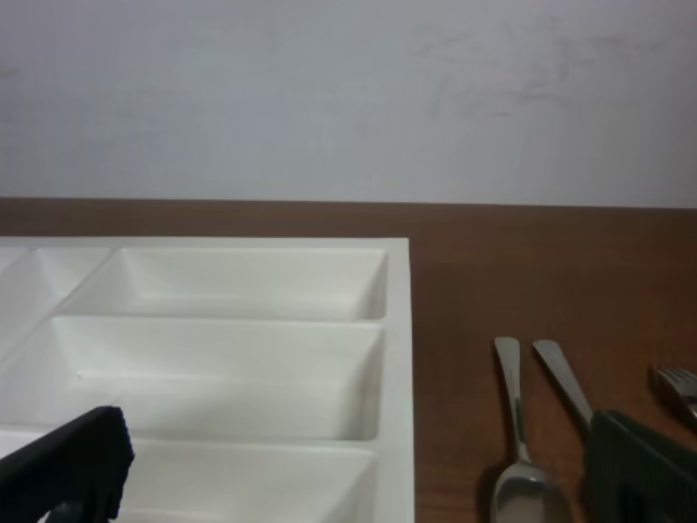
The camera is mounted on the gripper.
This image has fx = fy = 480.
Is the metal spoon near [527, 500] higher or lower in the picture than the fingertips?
Lower.
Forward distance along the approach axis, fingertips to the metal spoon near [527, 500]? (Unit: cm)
10.9 cm.
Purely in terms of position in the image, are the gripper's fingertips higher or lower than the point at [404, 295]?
Lower.
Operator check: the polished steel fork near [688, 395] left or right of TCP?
Right.
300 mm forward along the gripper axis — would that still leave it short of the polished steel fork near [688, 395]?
No.
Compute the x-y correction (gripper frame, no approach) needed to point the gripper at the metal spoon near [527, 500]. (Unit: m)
Right by 0.095 m, down by 0.158 m.
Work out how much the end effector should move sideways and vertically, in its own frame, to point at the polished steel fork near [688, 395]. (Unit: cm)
Right by 21.8 cm, down by 13.9 cm.
